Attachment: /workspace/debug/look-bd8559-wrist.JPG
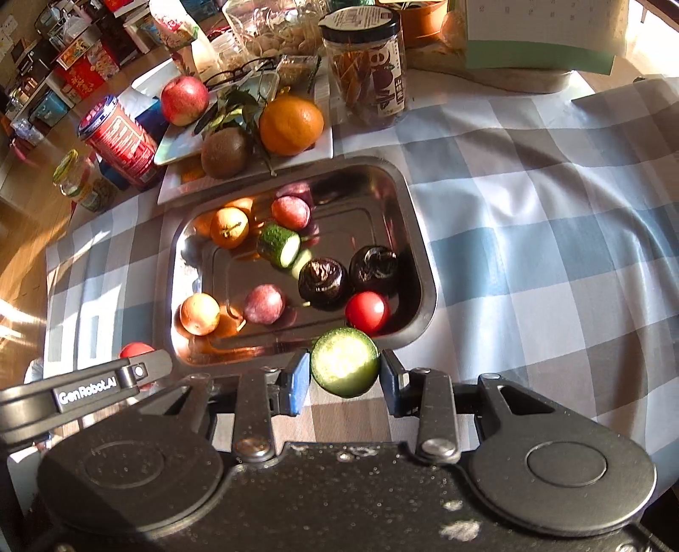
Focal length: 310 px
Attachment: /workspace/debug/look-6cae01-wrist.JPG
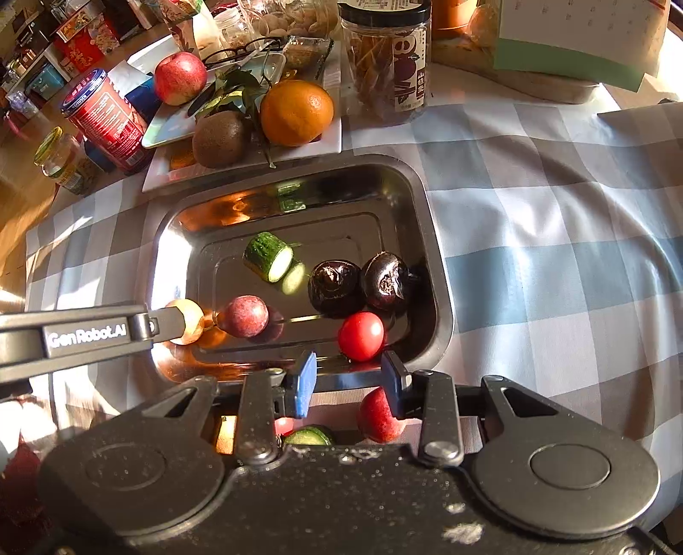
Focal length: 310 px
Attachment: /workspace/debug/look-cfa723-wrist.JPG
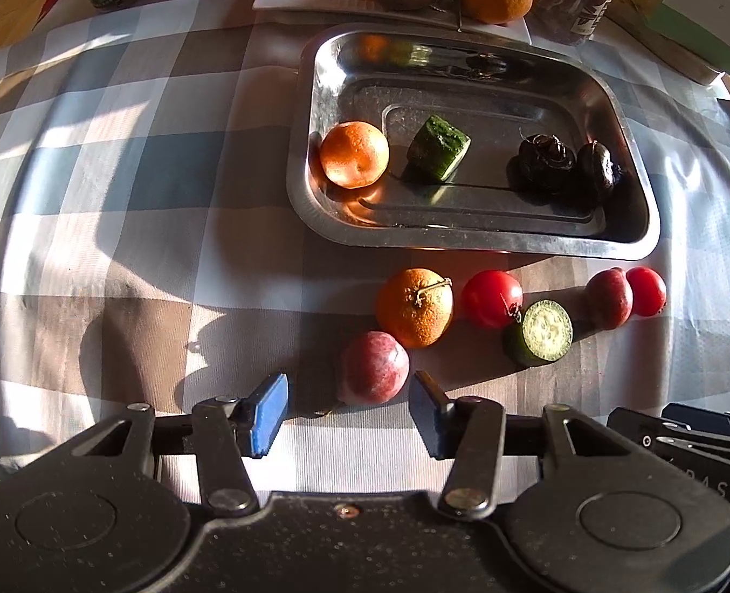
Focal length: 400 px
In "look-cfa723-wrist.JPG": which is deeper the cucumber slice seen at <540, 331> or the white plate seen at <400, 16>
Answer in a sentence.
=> Of the two, the cucumber slice seen at <540, 331> and the white plate seen at <400, 16>, the farther is the white plate.
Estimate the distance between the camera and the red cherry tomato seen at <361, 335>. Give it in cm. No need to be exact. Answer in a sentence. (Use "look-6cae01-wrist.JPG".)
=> The camera sees the red cherry tomato seen at <361, 335> at a depth of 21 cm.
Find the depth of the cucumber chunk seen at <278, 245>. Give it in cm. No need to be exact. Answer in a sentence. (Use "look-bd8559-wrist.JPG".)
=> The z-distance from the camera to the cucumber chunk seen at <278, 245> is 28 cm.
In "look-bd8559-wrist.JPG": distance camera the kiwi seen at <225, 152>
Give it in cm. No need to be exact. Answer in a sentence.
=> Judging by eye, the kiwi seen at <225, 152> is 30 cm from the camera.
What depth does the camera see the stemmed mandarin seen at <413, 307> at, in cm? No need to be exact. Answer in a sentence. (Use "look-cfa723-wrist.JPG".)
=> The stemmed mandarin seen at <413, 307> has a depth from the camera of 20 cm.
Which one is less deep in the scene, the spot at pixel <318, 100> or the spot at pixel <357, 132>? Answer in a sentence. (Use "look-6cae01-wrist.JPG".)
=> Of the spot at pixel <318, 100> and the spot at pixel <357, 132>, the lower depth value goes to the spot at pixel <318, 100>.
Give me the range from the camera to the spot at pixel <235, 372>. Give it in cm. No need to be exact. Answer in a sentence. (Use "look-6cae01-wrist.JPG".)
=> Measured from the camera, the spot at pixel <235, 372> is 24 cm away.
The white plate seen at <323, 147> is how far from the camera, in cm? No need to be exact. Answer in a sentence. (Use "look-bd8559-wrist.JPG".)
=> From where the picture was taken, the white plate seen at <323, 147> is about 32 cm away.
